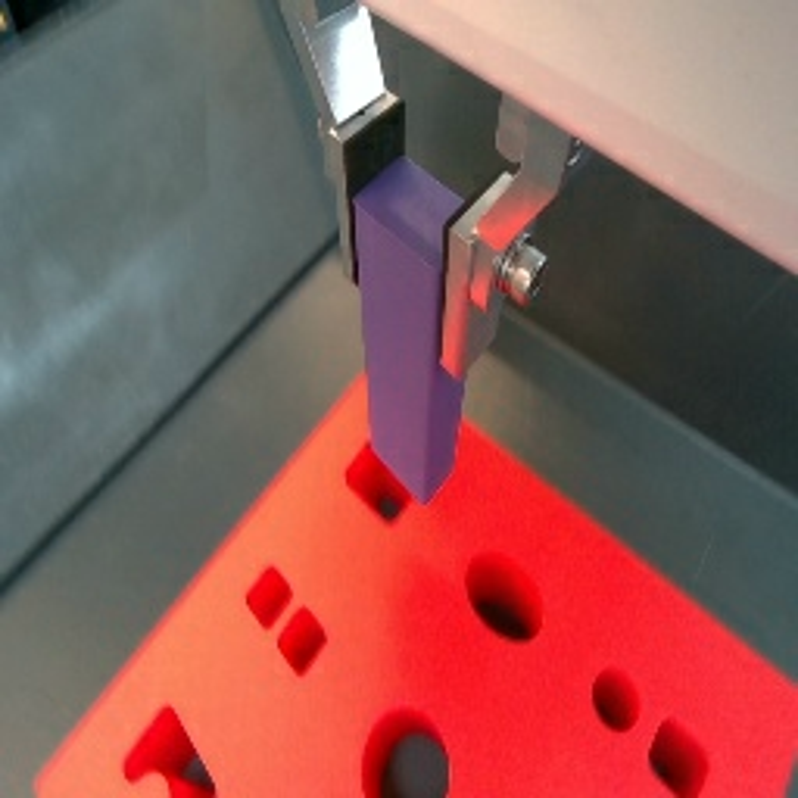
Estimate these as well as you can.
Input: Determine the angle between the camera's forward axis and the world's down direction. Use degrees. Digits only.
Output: 37
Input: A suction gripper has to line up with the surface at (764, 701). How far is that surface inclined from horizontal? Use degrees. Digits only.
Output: 1
